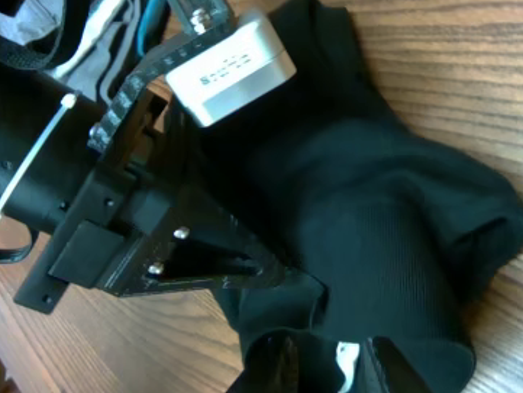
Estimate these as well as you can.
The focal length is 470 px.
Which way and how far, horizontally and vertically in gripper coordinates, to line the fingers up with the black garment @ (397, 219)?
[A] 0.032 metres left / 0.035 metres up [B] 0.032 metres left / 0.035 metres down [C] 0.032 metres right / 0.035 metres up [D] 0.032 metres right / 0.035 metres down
D
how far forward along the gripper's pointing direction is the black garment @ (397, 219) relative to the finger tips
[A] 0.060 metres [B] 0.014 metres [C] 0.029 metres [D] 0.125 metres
D
